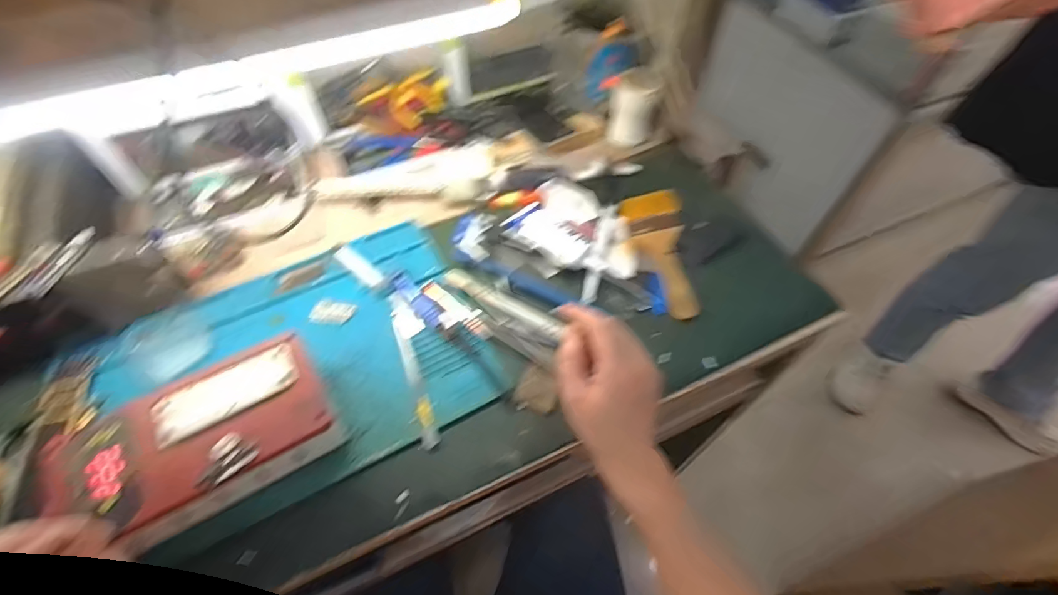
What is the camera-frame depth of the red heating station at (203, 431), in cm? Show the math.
Opposite edges: (66, 510), (319, 376)
Physical size across the view ≈ 23.1 cm
Size in pixels = sqrt((319 - 66)^2 + (510 - 376)^2) = 286 px
Focal length ≈ 480 px
Depth = focal length * physical size / size in pixels = 480 * 23.1 / 286 = 38.8 cm
